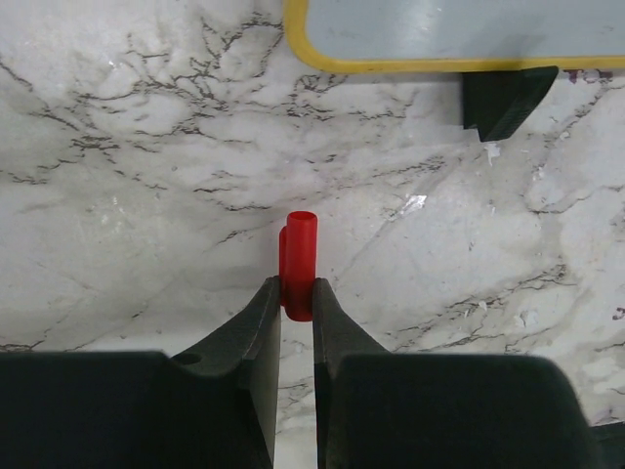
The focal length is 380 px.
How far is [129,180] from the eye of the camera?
14.0cm

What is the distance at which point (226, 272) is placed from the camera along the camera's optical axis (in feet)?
0.524

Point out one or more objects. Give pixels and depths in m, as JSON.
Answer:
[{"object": "red marker cap", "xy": [300, 256], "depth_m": 0.136}]

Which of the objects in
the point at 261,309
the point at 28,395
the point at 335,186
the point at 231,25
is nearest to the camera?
the point at 28,395

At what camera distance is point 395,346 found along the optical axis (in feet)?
0.623

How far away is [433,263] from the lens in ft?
0.582

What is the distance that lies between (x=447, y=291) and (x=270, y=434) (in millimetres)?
114

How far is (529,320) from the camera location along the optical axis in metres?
0.201

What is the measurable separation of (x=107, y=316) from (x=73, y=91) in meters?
0.086

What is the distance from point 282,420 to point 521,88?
6.98 inches

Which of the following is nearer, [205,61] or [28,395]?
[28,395]

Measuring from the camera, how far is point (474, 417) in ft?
0.099

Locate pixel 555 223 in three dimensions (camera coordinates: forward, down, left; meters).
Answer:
(0.183, -0.008, -0.115)

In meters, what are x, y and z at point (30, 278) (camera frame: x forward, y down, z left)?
(0.146, 0.015, 0.110)

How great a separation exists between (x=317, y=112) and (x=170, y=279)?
89 mm

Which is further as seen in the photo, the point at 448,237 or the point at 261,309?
the point at 448,237

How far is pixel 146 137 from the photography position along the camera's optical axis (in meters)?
0.137

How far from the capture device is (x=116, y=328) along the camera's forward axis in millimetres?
159
